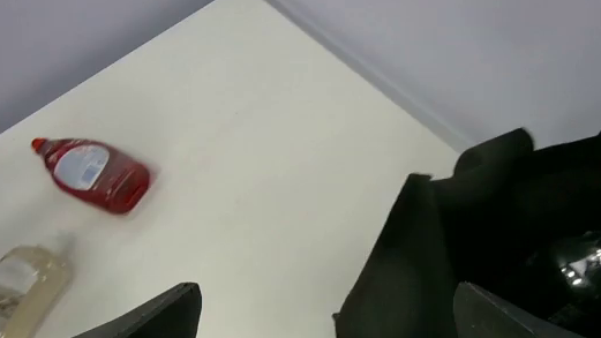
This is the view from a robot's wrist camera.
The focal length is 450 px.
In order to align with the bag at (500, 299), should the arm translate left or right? Right, I think.
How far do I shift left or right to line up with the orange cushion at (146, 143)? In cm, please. I don't see any orange cushion in this image.
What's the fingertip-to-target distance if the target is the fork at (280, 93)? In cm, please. I can't see the fork here.
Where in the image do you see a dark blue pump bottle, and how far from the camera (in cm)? I can't answer that: there isn't a dark blue pump bottle in the photo.
